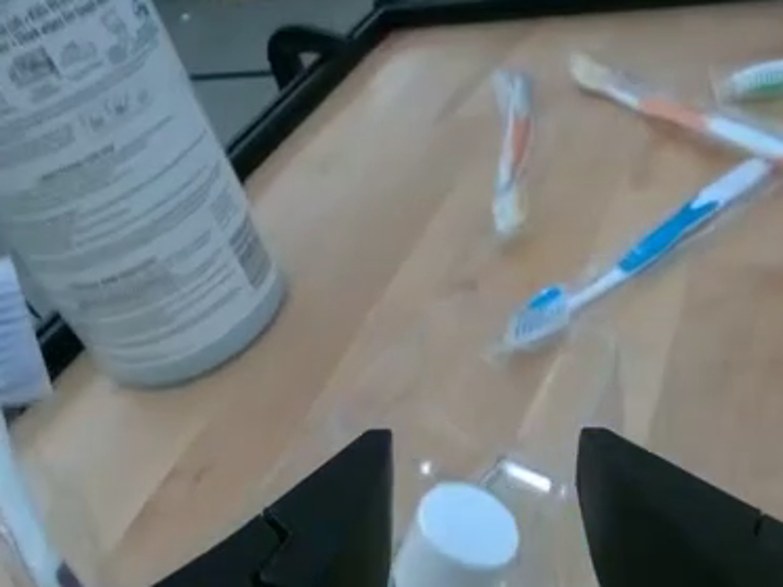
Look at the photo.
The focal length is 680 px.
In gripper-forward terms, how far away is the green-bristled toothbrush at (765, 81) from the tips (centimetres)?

Something like 31.5 cm.

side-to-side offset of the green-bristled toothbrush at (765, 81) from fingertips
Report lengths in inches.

Around 7.3 in right.

